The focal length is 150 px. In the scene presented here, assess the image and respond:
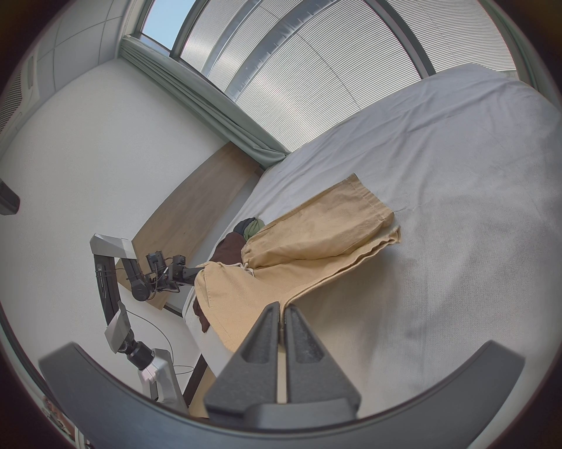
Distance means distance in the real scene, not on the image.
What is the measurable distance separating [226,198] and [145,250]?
71.4 cm

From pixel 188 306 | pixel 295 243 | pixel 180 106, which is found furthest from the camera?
pixel 180 106

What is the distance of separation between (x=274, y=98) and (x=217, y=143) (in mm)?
668

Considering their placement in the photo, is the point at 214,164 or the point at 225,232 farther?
the point at 214,164

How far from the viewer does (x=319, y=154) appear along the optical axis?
2.430ft

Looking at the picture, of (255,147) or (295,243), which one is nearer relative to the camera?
(295,243)

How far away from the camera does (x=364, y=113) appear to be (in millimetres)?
698

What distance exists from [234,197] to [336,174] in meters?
0.961

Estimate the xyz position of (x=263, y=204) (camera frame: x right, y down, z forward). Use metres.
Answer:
(-0.089, -0.112, 0.817)

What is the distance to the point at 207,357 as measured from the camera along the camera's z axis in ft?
1.136

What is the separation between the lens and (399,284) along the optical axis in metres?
0.172

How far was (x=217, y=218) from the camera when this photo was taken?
1.115 m

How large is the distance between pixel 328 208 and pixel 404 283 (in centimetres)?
25.9

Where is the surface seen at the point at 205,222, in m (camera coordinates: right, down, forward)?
(-0.552, -0.023, 1.048)

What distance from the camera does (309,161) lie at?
779 mm

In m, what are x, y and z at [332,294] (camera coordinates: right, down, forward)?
(0.092, 0.120, 0.242)

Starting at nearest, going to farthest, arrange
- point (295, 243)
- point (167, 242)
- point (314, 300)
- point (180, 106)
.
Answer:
point (314, 300) → point (295, 243) → point (167, 242) → point (180, 106)

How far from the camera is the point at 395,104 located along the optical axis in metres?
0.501

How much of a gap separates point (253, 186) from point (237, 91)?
87.8 cm

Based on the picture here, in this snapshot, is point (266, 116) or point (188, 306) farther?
point (266, 116)

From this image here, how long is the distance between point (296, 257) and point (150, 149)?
136.3 cm

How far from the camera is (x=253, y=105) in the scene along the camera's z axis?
1078 millimetres

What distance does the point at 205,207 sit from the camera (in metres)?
1.075
